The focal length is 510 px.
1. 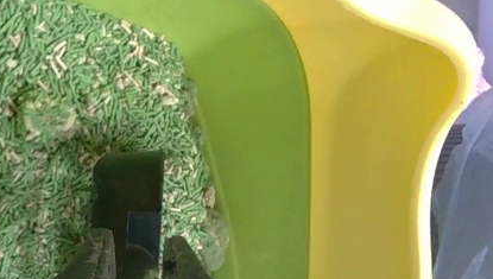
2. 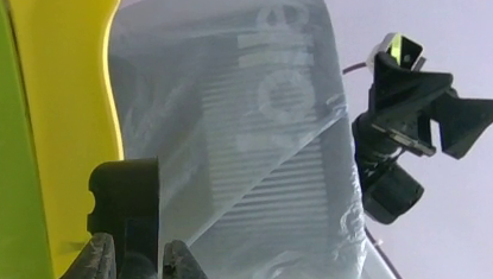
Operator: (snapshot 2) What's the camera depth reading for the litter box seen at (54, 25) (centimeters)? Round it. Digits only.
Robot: 30
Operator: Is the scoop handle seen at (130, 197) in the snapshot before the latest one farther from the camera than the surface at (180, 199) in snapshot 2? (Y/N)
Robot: N
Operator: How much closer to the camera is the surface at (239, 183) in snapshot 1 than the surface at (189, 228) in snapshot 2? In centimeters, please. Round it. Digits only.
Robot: 10
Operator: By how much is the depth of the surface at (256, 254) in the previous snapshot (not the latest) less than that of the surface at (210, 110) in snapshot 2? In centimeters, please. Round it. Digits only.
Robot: 11
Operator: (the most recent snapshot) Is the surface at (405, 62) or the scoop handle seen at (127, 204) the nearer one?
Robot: scoop handle seen at (127, 204)
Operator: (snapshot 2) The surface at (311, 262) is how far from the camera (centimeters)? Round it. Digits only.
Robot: 39
